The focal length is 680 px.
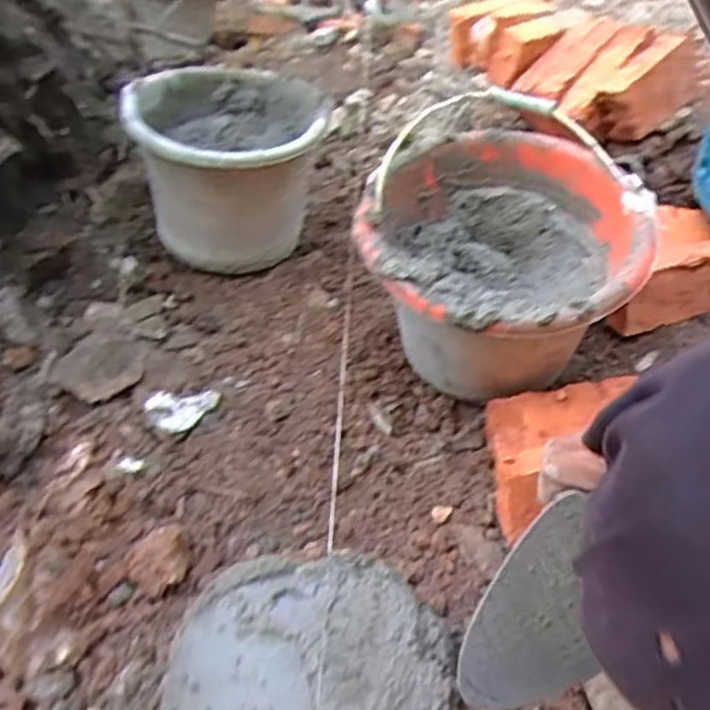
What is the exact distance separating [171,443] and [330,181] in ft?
1.930

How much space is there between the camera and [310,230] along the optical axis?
98.5 cm

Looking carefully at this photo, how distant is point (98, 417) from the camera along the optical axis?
2.359 feet

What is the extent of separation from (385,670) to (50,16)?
83.7cm

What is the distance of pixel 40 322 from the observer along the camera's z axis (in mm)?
781

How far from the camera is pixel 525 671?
359 mm

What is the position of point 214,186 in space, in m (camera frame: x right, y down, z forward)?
(-0.159, -0.191, 0.768)

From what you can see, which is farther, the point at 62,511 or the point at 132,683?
the point at 62,511

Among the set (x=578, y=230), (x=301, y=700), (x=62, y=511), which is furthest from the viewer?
(x=578, y=230)

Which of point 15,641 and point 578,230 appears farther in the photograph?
point 578,230

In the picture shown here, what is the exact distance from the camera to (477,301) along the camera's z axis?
1.923ft

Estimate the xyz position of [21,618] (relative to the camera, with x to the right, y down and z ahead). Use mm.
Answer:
(-258, 204, 527)

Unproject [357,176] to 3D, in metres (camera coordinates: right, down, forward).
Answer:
(0.003, -0.288, 1.098)

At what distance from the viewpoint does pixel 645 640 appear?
0.534 ft

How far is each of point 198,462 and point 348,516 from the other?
159 mm

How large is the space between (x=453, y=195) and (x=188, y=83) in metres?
0.413

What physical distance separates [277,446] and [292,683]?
0.255 meters

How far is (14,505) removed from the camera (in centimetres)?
63.1

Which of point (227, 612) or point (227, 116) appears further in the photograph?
point (227, 116)

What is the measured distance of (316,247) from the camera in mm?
947

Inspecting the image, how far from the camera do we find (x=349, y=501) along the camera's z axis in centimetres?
65.4

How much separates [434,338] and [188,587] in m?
0.330

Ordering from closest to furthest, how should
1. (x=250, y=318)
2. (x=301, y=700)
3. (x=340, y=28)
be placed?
(x=301, y=700) < (x=250, y=318) < (x=340, y=28)
